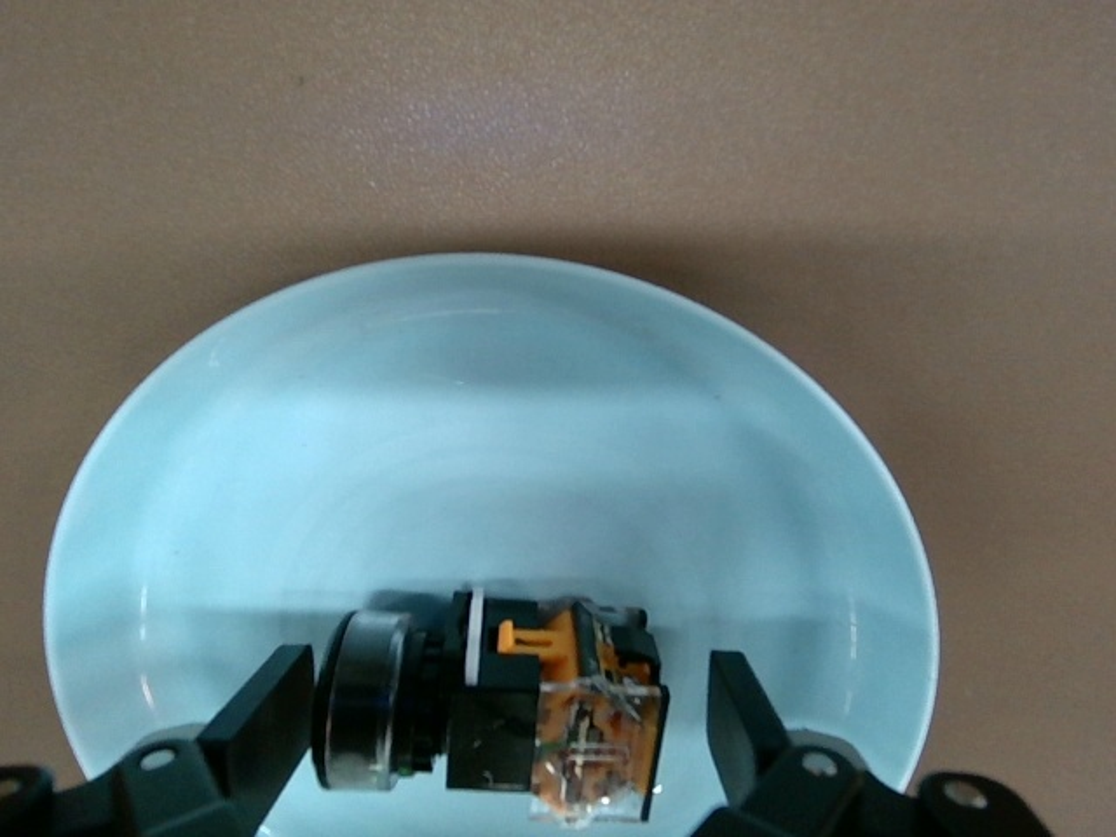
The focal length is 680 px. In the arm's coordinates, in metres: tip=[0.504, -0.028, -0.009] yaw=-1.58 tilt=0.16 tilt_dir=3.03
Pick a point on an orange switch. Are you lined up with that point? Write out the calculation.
Orange switch: at (504, 714)
Where the gripper would land: (517, 666)
Offset right in the picture ≈ 0.000 m
Offset up in the picture ≈ 0.015 m, after correcting for the viewing angle (in raw pixels, the point is below the landing spot)
Picture right, in the arm's axes = (cos(yaw), sin(yaw)) = (cos(-1.58), sin(-1.58)) = (-0.009, -1.000)
Picture up, in the arm's axes = (-sin(yaw), cos(yaw)) = (1.000, -0.009)
Move = offset right × picture right + offset up × picture up = 0.000 × (-0.009, -1.000) + 0.015 × (1.000, -0.009) = (0.015, 0.000) m
Target = tip + move = (0.504, -0.028) + (0.015, 0.000) = (0.519, -0.028) m
Distance to move = √(0.015² + 0.000²) = 0.015 m
Lined up (within 0.02 m)? 0.015 < 0.02, so yes
